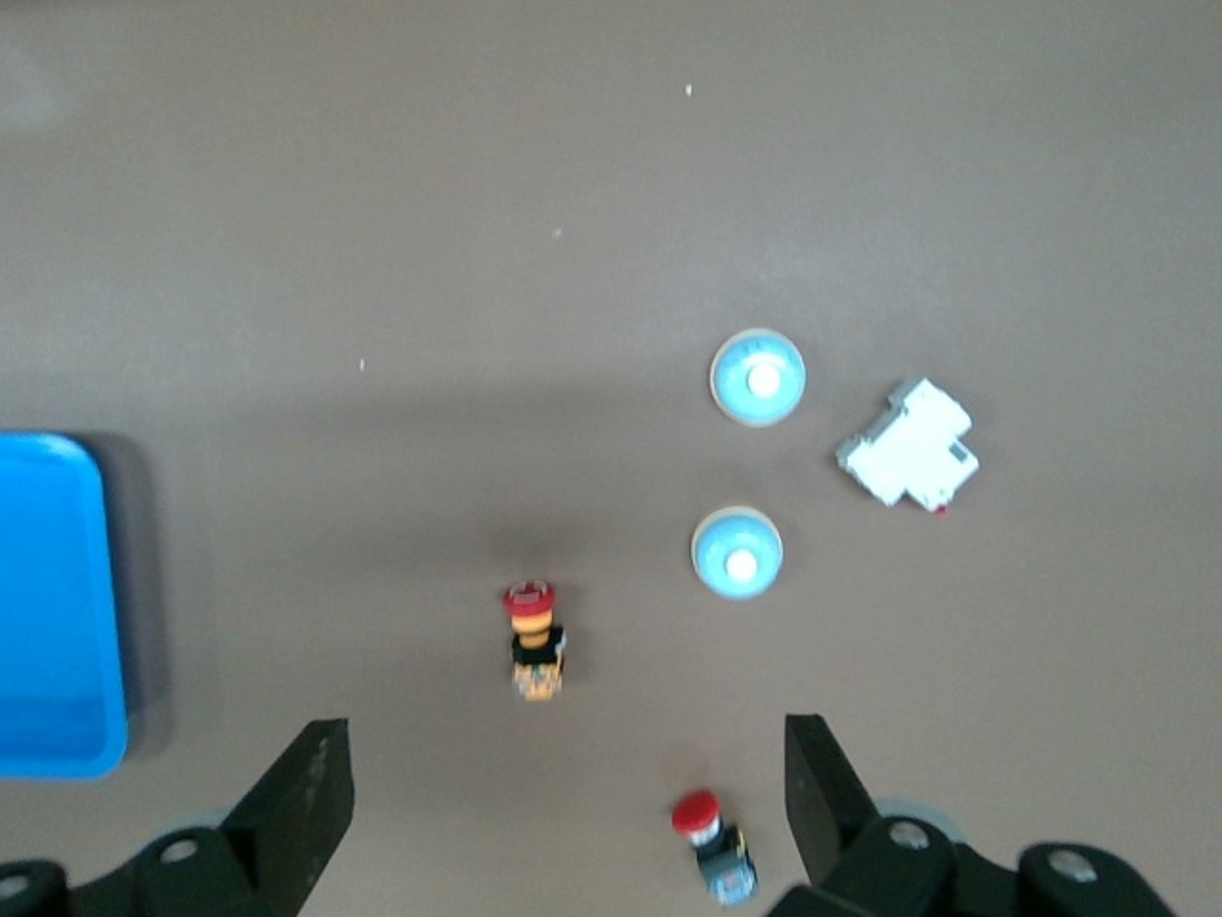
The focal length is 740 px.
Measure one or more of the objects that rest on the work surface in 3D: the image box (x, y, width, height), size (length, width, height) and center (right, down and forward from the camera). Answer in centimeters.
blue round container: [710, 329, 96, 99]; [6.0, 5.8, 4.0]; [9.8, -5.4, 49.4] cm
blue round container: [691, 506, 92, 94]; [6.1, 5.9, 3.1]; [8.8, 6.7, 51.7] cm
toy figure: [502, 581, 63, 120]; [8.2, 3.6, 3.0]; [-5.4, 13.2, 53.6] cm
toy figure: [672, 791, 86, 116]; [8.0, 3.8, 3.1]; [8.0, 29.0, 55.1] cm

